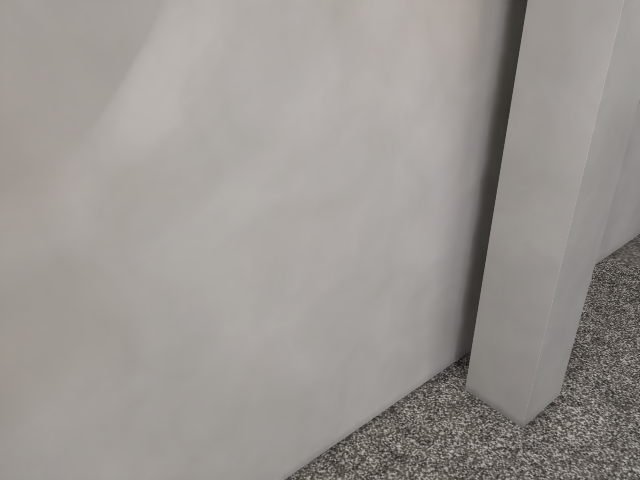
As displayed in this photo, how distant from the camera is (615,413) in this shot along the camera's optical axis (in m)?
2.462

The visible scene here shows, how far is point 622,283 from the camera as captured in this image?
3359 mm

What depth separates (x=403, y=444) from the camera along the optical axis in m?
2.320

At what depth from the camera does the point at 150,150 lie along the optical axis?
4.288 feet

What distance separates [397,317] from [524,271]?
51.9 centimetres

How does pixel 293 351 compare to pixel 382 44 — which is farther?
pixel 293 351

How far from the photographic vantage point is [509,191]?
6.782 feet

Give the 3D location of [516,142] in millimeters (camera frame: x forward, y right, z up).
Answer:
(1981, 692, 343)

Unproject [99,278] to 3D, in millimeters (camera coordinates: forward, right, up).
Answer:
(1344, -527, -92)

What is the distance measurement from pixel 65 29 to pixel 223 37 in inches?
14.02

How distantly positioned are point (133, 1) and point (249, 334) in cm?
99.6

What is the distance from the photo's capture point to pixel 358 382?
7.417 feet

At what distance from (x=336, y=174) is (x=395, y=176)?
28.2 centimetres

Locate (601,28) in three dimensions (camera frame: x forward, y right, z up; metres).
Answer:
(1.646, 0.824, 0.619)

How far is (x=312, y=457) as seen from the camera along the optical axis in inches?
88.41

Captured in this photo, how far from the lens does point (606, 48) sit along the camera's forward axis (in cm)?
165.3

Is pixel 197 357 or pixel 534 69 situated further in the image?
pixel 534 69

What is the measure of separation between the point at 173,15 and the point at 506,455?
6.627 ft

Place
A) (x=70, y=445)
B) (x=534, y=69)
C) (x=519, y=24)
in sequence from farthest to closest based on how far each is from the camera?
(x=519, y=24)
(x=534, y=69)
(x=70, y=445)

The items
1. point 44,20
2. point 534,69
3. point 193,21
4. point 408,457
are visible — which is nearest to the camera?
point 44,20

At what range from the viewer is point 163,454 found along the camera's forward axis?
1.700m

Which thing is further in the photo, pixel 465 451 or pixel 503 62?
pixel 465 451

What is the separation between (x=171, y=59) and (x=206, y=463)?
4.193 ft
